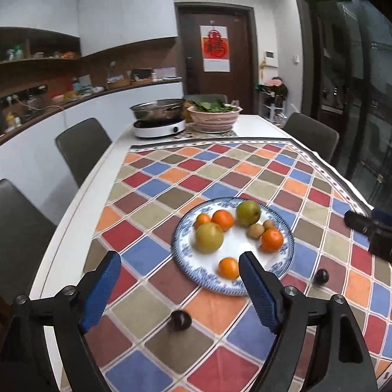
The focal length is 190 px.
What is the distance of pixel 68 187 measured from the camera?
42.12 inches

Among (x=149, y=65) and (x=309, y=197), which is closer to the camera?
(x=309, y=197)

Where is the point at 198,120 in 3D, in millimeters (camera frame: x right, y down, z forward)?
(13, -332, 767)

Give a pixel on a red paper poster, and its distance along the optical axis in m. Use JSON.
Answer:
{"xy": [215, 48], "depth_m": 1.787}

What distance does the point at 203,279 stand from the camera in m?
0.254

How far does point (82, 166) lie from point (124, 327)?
2.448 feet

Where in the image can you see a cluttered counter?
(67, 99)

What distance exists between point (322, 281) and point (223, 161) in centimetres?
44.7

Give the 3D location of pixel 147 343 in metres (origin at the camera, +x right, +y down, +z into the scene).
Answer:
(-0.060, 0.195, 0.182)

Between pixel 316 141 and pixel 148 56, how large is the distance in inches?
76.43

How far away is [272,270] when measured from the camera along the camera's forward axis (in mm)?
261

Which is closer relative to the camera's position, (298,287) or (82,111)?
(298,287)

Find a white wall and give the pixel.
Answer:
(128, 21)

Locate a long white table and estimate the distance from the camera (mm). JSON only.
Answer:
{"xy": [85, 193], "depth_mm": 471}

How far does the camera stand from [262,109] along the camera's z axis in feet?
6.955

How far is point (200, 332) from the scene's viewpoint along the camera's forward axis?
0.651 ft

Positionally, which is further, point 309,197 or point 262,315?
point 309,197

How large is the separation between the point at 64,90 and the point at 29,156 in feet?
4.485

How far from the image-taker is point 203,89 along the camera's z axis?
2.112m

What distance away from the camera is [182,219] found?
0.355 metres

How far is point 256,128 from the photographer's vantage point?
0.884 metres
